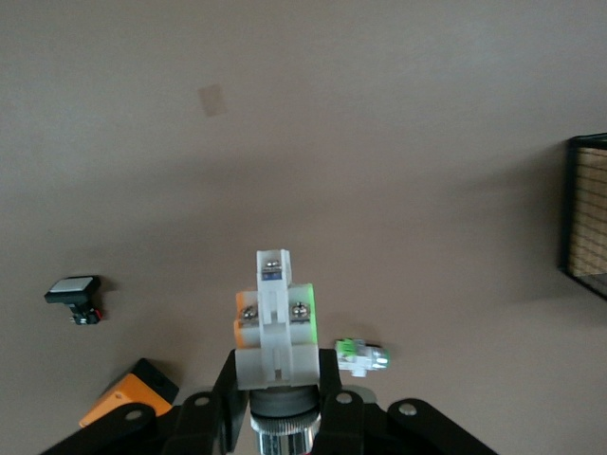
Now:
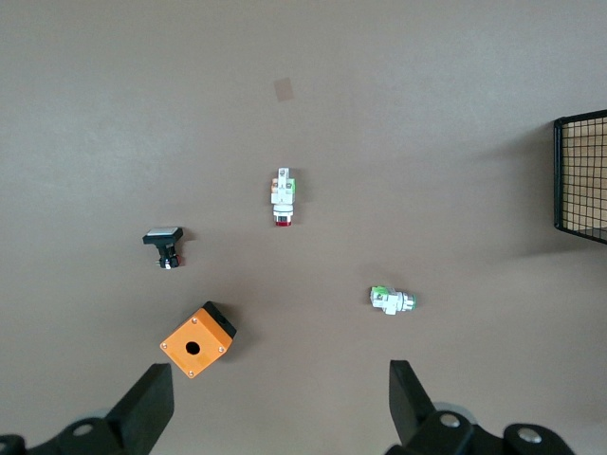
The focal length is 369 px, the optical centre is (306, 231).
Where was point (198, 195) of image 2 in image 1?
[114, 237]
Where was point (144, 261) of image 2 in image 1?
[54, 314]
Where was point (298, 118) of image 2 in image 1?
[235, 139]
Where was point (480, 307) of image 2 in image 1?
[464, 358]
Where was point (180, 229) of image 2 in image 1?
[96, 279]
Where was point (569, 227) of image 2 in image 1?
[575, 273]
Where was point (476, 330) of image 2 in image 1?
[459, 382]
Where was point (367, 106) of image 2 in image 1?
[326, 122]
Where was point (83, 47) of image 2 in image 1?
out of view
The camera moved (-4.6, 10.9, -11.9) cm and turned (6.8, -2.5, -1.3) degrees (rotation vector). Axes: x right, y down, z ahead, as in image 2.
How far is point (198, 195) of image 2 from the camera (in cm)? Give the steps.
Match in image 1: (114, 237)
Lens distortion: small
Without the rotation = (114, 237) rotated by (-6.8, 2.5, 1.3) degrees = (132, 276)
Parallax in y = 276 - 195 = 81 px
Pixels from centre = 276 - 231 = 45 px
Depth = (focal length * move down - pixels from centre * move ahead) / parallax = (369 * 10.9 - 45 * (-11.9)) / 81 = (4022.1 - (-535.5)) / 81 = 4557.6 / 81 = 56.3 cm
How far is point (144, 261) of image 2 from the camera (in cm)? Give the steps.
Match in image 1: (54, 314)
Lens distortion: small
Without the rotation = (54, 314) rotated by (-6.8, 2.5, 1.3) degrees = (67, 353)
Parallax in y = 353 - 261 = 92 px
Pixels from centre = 353 - 231 = 122 px
Depth = (focal length * move down - pixels from centre * move ahead) / parallax = (369 * 10.9 - 122 * (-11.9)) / 92 = (4022.1 - (-1451.8)) / 92 = 5473.9 / 92 = 59.5 cm
